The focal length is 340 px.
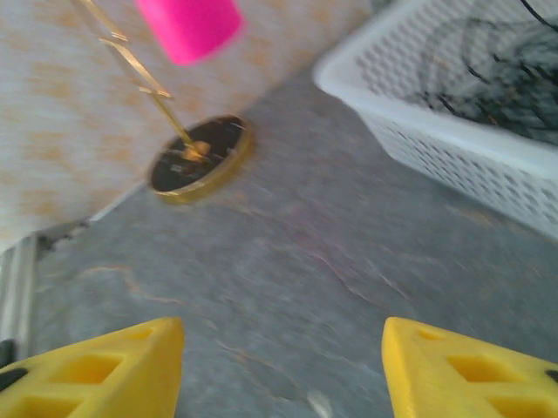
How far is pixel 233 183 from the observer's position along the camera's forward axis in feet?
1.342

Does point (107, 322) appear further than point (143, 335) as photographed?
Yes

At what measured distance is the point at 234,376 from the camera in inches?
9.82

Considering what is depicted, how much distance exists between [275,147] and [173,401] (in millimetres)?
357

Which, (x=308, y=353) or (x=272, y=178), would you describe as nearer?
(x=308, y=353)

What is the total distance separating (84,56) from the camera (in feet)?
1.524

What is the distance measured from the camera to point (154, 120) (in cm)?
55.1

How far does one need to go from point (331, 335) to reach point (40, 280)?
40.4 cm

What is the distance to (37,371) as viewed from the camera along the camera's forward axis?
6.3 cm

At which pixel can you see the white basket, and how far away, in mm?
(453, 131), 176 mm

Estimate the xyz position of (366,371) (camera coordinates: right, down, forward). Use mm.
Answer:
(54, 106, 216)

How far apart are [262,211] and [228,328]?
0.125 m

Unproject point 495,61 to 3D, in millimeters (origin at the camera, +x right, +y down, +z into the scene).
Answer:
(212, -144, 336)

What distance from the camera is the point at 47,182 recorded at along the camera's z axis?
0.516 meters

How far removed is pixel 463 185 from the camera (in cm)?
25.2

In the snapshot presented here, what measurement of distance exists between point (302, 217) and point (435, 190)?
12.0cm

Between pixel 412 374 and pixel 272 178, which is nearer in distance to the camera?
pixel 412 374

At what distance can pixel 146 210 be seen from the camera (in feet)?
1.465
